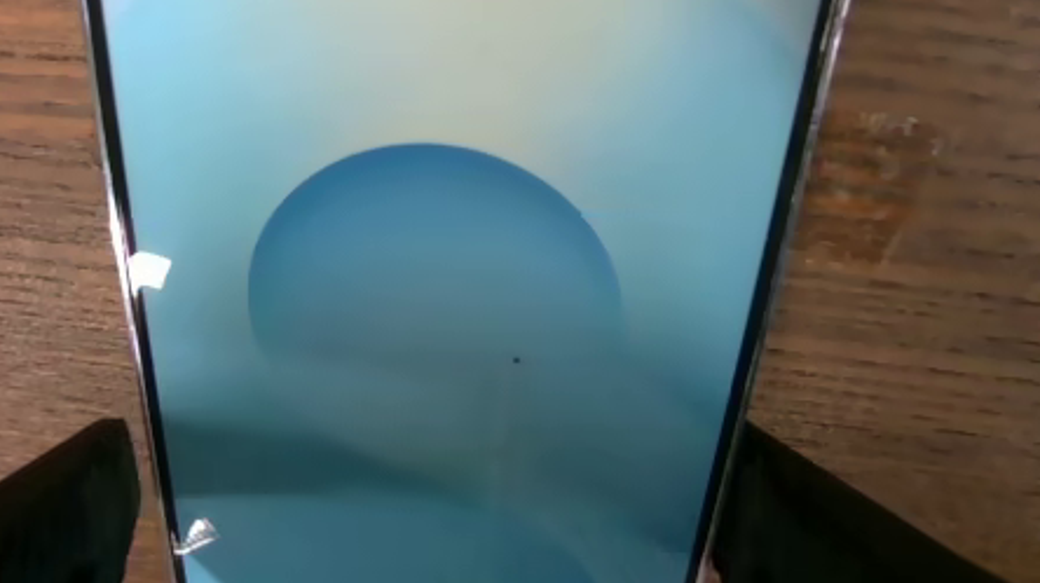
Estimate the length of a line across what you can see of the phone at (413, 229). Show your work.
Physical span ~ 7.0 cm
Edges: (113, 229), (788, 229)
Span in pixels = 788 - 113 = 675 px
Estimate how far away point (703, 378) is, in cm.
8.3
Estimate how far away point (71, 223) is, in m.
0.093
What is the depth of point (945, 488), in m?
0.096
